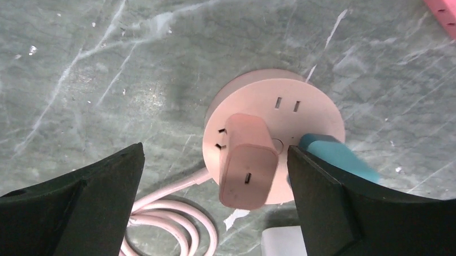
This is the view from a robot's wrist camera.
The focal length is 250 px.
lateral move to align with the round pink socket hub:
33 millimetres right.
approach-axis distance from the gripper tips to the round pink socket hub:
32 millimetres.
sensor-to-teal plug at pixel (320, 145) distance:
146 millimetres.
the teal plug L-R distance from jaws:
62 millimetres right.
